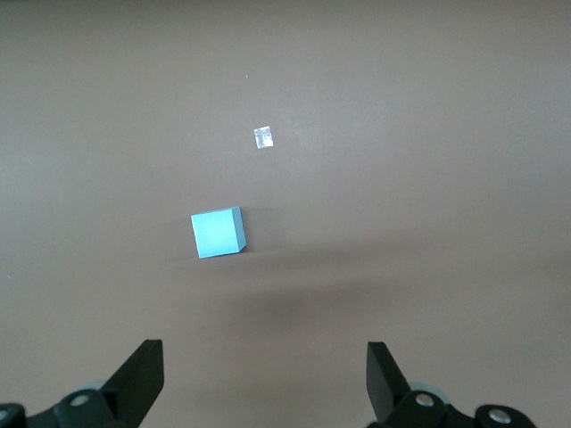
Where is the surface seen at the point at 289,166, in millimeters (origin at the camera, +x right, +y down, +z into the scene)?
(2, -78, 524)

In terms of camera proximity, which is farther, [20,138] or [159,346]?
[20,138]

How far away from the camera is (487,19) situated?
48.4cm

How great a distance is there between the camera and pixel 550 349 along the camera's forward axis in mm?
540

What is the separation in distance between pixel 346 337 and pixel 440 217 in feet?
0.784

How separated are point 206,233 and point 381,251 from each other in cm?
26.5

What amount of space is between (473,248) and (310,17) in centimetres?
42.1

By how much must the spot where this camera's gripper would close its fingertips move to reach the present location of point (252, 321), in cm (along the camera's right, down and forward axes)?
(-4.8, 10.5, 39.4)

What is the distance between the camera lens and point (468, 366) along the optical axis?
55.0 cm

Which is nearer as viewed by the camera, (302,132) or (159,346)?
(159,346)

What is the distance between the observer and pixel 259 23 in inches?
19.66

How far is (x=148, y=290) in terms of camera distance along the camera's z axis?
560mm

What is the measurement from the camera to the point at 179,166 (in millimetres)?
532

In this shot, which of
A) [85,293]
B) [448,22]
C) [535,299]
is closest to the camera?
[448,22]

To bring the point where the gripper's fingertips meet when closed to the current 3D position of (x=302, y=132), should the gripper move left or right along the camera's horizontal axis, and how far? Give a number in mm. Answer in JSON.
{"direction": "right", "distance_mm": 31}

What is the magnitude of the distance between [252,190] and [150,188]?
0.530 feet

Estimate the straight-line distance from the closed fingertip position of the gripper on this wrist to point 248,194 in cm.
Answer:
38.5

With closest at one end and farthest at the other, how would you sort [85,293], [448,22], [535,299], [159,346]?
[159,346] < [448,22] < [535,299] < [85,293]

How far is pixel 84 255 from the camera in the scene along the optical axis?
21.96 inches

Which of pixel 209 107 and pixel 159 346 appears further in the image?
pixel 209 107

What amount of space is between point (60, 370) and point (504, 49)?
865 mm

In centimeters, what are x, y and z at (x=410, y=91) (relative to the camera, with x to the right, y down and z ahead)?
(17.9, -18.5, 50.2)

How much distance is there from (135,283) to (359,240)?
14.46 inches

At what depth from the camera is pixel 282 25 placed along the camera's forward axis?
0.498 meters

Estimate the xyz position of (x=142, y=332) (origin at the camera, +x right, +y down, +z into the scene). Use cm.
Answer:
(-24.2, 18.9, 56.9)

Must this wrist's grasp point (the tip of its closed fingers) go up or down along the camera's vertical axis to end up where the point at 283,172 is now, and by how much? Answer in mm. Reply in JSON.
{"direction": "up", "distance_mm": 131}

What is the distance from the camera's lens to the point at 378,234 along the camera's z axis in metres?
0.531
